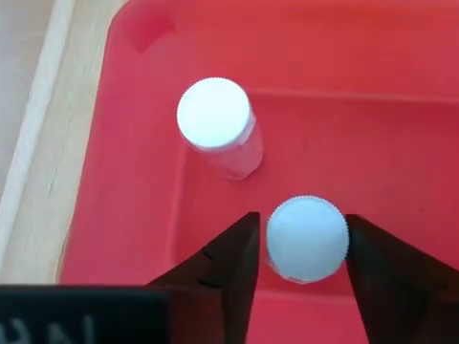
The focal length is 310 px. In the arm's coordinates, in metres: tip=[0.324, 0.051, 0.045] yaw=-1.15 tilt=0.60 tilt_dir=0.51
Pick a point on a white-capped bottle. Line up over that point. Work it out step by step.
White-capped bottle: pixel (307, 238)
Going straight down, the gripper lands at: (303, 229)
Offset right in the picture: about 0.001 m
Offset up in the picture: about -0.004 m
Picture right, in the arm's axes = (cos(yaw), sin(yaw)) = (cos(-1.15), sin(-1.15)) = (0.408, -0.913)
Picture up, in the arm's axes = (-sin(yaw), cos(yaw)) = (0.913, 0.408)
Move = offset right * picture right + offset up * picture up = 0.001 * (0.408, -0.913) + (-0.004) * (0.913, 0.408) = (-0.003, -0.003) m
Goal = tip + move = (0.324, 0.051) + (-0.003, -0.003) = (0.321, 0.048) m
Distance to move = sqrt((-0.003)^2 + (-0.003)^2) = 0.004 m
Lined up before moving (within 0.02 m)? 0.004 < 0.02, so yes
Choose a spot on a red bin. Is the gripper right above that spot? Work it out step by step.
Red bin: pixel (426, 152)
Going straight down, the gripper lands at: (303, 229)
Offset right in the picture: about 0.068 m
Offset up in the picture: about 0.044 m
Picture right, in the arm's axes = (cos(yaw), sin(yaw)) = (cos(-1.15), sin(-1.15)) = (0.408, -0.913)
Picture up, in the arm's axes = (-sin(yaw), cos(yaw)) = (0.913, 0.408)
Move = offset right * picture right + offset up * picture up = 0.068 * (0.408, -0.913) + 0.044 * (0.913, 0.408) = (0.068, -0.044) m
Goal = tip + move = (0.324, 0.051) + (0.068, -0.044) = (0.392, 0.007) m
Distance to move = sqrt(0.068^2 + (-0.044)^2) = 0.081 m
Lined up (within 0.02 m)? 0.081 >= 0.02, so no
